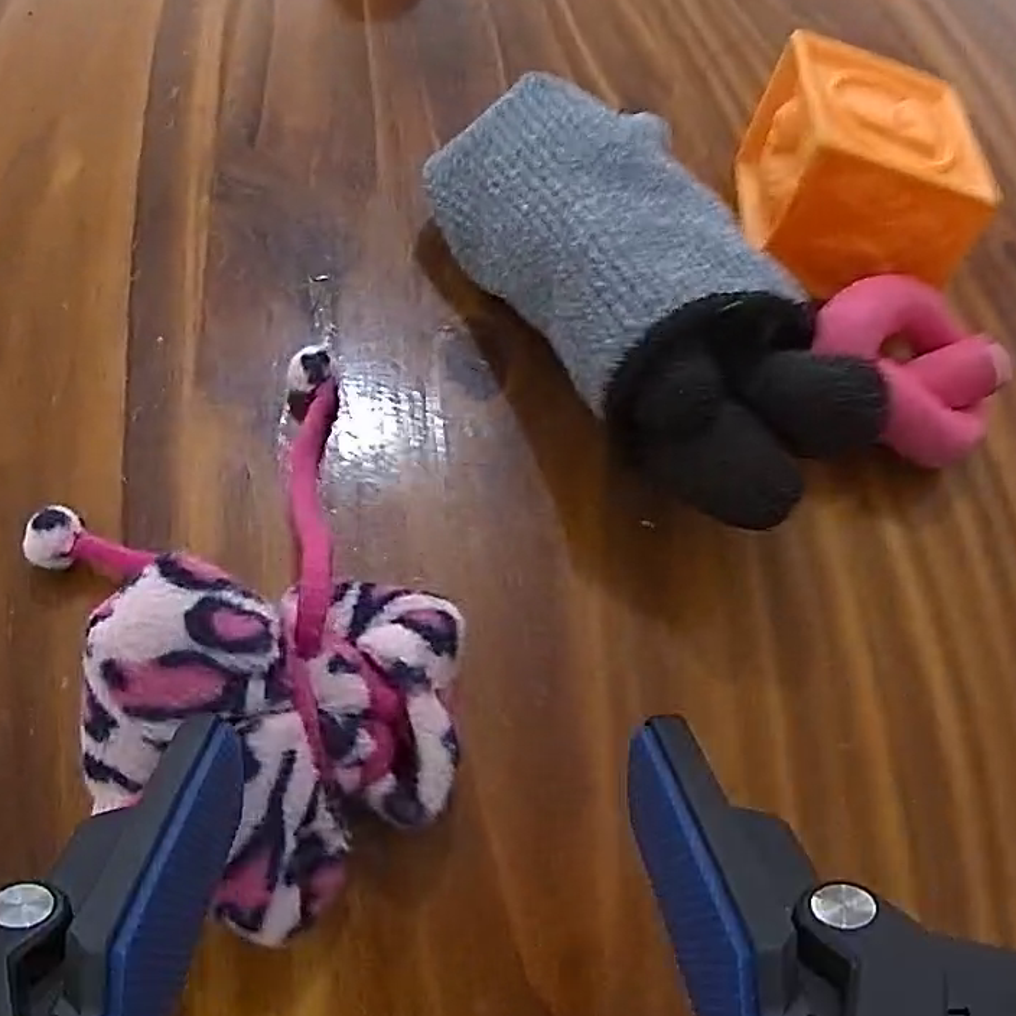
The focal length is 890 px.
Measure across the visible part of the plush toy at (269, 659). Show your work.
True size ≈ 6.0 cm
Endpoints: (79, 758), (409, 587)
Apparent size = sqrt((409 - 79)^2 + (758 - 587)^2) = 372 px
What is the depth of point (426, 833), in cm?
15.8
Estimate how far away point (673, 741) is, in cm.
10.4
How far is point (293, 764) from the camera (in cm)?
12.4
